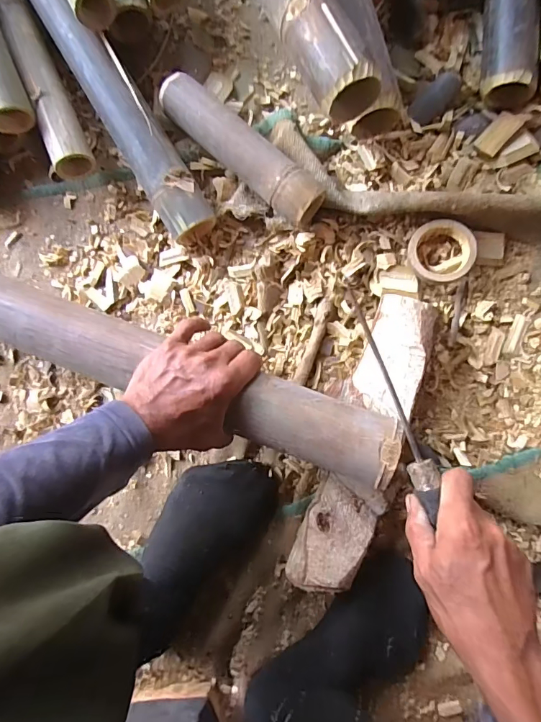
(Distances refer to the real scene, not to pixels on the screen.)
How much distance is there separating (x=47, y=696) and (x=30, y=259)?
1.676 ft

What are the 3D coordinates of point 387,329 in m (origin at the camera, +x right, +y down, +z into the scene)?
(0.128, -0.035, 0.472)

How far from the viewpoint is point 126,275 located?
0.53m

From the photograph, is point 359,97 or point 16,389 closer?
point 359,97

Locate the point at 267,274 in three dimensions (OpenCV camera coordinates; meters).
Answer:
(-0.004, -0.103, 0.513)

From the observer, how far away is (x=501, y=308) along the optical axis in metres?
0.52

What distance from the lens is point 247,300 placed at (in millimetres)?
524

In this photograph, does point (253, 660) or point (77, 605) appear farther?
point (253, 660)

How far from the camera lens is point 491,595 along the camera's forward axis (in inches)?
12.53

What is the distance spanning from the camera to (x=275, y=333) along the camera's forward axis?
0.52 meters

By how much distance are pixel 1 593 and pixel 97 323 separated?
31.0 centimetres

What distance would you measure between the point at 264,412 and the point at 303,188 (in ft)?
0.81

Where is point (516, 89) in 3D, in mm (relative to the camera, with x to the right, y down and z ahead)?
(279, -308, 486)

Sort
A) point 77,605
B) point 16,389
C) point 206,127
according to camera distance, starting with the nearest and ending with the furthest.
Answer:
point 77,605, point 206,127, point 16,389

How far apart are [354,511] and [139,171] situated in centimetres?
45.1

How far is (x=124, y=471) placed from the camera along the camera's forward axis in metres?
0.37

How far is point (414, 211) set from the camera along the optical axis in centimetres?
48.7

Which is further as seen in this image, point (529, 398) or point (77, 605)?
point (529, 398)

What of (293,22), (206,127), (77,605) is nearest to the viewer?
(77,605)

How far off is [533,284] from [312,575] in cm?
42.2

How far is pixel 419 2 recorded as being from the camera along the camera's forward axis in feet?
1.69

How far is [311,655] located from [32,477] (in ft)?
1.12

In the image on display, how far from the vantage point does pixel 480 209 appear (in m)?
0.48
